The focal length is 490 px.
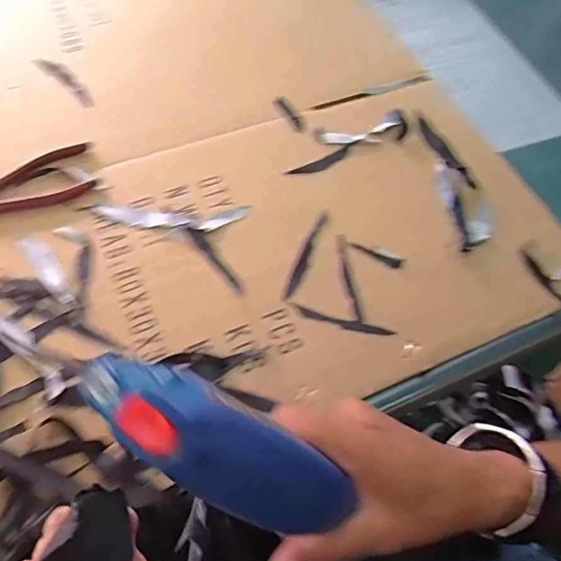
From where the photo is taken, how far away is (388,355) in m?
0.409

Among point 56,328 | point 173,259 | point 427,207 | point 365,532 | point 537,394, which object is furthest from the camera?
point 537,394

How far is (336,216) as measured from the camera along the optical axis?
1.529 feet

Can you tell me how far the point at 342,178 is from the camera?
48.5 centimetres

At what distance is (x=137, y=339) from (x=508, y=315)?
1.035 feet

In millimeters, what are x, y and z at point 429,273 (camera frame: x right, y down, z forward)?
(133, -7, 446)

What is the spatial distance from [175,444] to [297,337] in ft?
0.730

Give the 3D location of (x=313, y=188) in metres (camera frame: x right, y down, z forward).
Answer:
(0.032, -0.090, 0.478)

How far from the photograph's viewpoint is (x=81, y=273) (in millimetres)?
415

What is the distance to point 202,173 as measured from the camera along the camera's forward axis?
1.575 ft

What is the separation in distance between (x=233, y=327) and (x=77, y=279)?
0.455 ft

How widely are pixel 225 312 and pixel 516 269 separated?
0.860ft

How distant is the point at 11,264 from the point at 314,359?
26.8 cm

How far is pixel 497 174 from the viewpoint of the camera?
510 millimetres

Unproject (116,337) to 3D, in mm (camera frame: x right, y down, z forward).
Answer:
(-130, 45, 390)

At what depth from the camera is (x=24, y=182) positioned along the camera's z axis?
44.8cm

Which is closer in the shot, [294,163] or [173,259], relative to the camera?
[173,259]

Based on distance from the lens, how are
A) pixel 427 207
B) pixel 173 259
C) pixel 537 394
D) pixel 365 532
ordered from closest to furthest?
pixel 365 532, pixel 173 259, pixel 427 207, pixel 537 394

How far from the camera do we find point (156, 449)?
0.612 ft

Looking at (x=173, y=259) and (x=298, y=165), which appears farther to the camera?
(x=298, y=165)

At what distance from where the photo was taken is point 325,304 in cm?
42.3

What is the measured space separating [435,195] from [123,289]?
30.4cm

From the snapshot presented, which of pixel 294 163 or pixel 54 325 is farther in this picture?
pixel 294 163
